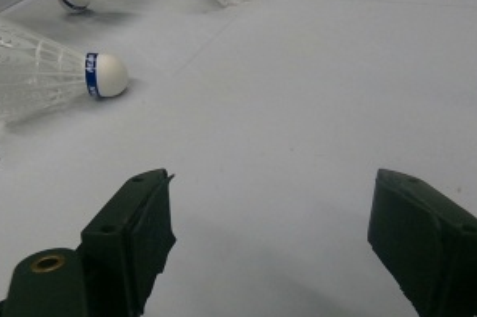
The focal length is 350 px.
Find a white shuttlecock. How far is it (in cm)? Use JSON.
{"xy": [28, 74], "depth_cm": 19.3}
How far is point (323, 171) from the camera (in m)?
0.161
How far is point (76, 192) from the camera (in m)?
0.171
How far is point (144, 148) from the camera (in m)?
0.186
